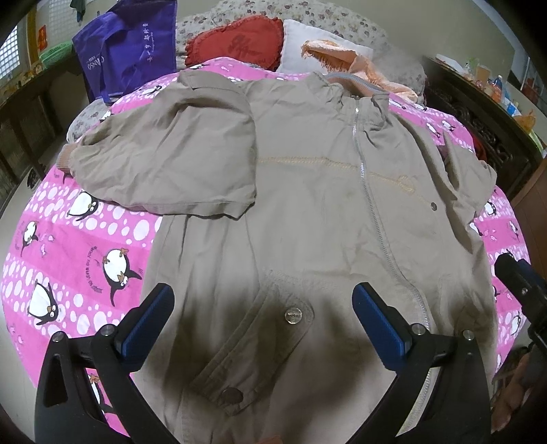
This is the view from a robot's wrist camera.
(1) Point to a sleeve.
Solution: column 171, row 161
(2) Point to the large beige jacket, then give the depth in millimeters.
Solution: column 308, row 219, 209 millimetres
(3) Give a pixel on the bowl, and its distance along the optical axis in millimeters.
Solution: no bowl visible
(4) What is the distance between the camera and the surface at column 404, row 236? Give it in millimeters.
Solution: 211 millimetres
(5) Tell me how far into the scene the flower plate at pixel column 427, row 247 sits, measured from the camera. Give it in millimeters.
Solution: not found
